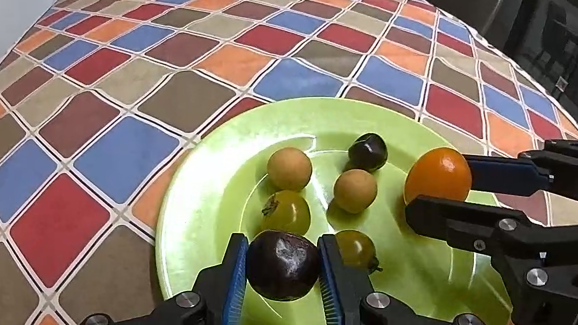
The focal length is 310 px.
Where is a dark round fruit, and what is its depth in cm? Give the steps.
Location: (284, 263)
Edge pixels: (275, 300), (289, 233)
Size in pixels = sqrt((289 - 275)^2 + (300 - 233)^2) = 68 px
Physical size: about 2.5 cm
Distance from the camera = focal length * physical size / size in pixels = 310 * 2.5 / 68 = 11.4 cm
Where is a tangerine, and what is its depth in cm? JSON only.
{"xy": [440, 173], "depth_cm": 14.7}
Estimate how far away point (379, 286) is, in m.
0.16
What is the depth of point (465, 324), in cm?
6.2
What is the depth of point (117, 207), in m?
0.18
